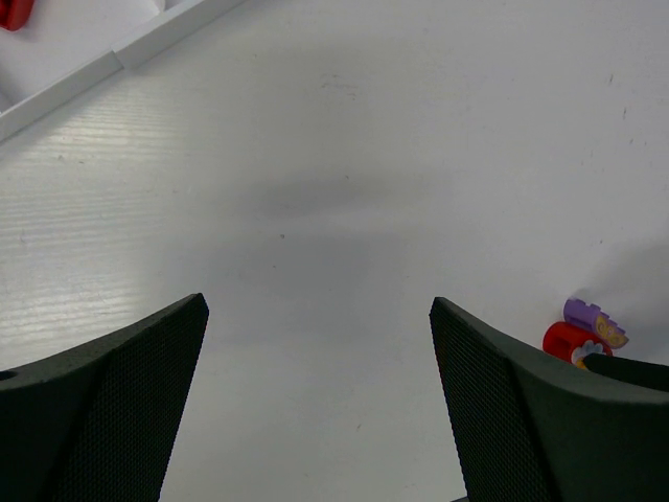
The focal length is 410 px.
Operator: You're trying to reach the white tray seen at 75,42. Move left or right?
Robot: left
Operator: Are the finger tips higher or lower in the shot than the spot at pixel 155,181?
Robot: lower
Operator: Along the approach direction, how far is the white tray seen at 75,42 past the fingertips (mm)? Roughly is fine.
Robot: 155
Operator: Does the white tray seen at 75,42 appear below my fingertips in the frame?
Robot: no
